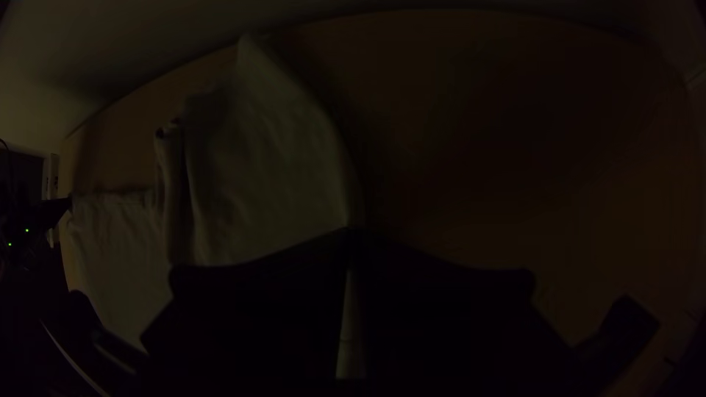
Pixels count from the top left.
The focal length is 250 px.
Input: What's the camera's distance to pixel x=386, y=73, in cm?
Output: 12.7 centimetres
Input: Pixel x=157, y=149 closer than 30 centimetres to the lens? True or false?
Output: True
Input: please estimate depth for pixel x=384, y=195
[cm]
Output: 12.1 centimetres
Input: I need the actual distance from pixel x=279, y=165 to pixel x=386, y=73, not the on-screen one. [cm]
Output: 7.7 centimetres
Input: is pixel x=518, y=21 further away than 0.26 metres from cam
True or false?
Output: False
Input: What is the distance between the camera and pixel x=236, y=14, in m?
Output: 0.156 metres
